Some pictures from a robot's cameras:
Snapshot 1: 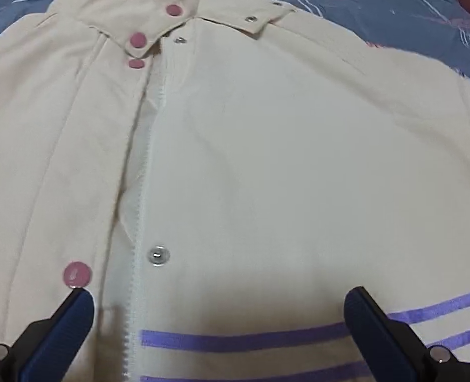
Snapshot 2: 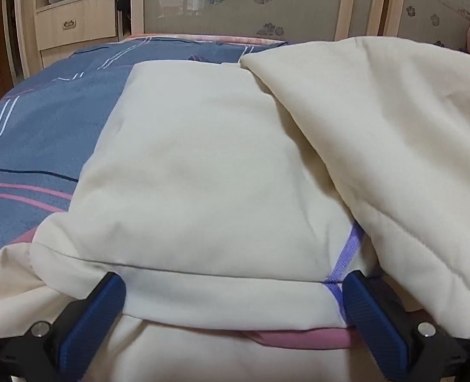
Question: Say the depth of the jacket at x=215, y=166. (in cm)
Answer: 12.2

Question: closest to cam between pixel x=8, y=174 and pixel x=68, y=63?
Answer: pixel x=8, y=174

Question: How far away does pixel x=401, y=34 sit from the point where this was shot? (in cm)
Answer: 80.5

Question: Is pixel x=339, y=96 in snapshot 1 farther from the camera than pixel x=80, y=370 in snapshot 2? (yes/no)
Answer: Yes

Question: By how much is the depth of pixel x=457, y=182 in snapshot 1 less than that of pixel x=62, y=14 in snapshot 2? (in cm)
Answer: 61.9

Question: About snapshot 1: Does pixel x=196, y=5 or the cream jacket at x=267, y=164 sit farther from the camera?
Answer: pixel x=196, y=5

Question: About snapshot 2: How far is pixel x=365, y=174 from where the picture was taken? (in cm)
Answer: 10.7

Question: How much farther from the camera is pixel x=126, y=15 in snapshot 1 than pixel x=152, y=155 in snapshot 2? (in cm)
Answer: 10.7

